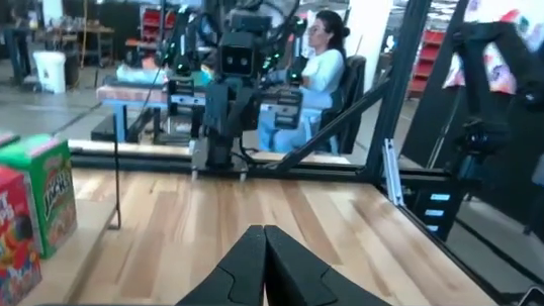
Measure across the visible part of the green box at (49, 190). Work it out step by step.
Actual size ≈ 12.4 cm
Endpoints: (21, 139), (72, 231)
Apparent size = √((72 − 21)² + (231 − 139)²) = 105 px
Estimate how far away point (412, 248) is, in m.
0.534
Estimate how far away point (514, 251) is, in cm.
215.0
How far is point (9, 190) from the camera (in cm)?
27.8
